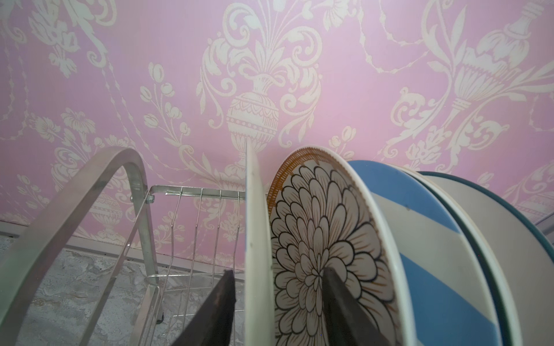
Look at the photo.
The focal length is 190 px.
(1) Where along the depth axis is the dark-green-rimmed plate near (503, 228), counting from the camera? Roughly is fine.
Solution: approximately 15 centimetres
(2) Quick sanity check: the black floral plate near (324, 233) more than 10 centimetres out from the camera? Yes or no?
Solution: yes
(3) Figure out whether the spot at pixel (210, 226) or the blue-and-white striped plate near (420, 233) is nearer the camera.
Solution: the blue-and-white striped plate near (420, 233)
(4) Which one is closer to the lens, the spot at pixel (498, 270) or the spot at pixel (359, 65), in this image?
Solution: the spot at pixel (498, 270)
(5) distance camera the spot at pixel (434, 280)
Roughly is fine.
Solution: approximately 11 centimetres
